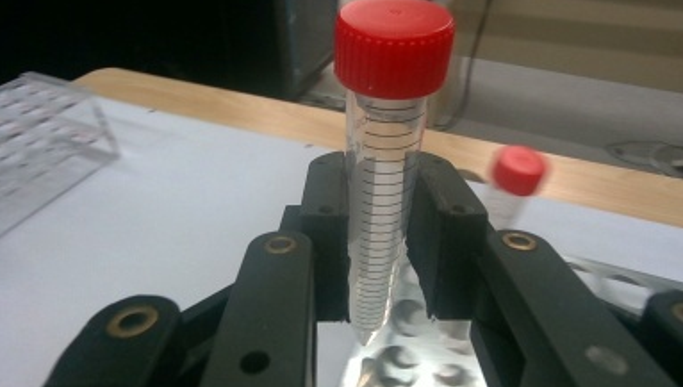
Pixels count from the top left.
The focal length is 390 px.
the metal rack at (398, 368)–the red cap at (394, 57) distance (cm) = 13.3
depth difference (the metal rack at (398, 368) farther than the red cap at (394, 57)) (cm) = 9.8
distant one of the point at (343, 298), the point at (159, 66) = point at (159, 66)
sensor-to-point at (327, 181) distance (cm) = 8.5
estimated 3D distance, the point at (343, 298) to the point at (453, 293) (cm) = 2.3
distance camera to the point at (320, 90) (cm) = 189.8
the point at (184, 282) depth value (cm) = 27.1
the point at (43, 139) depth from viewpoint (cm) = 34.2
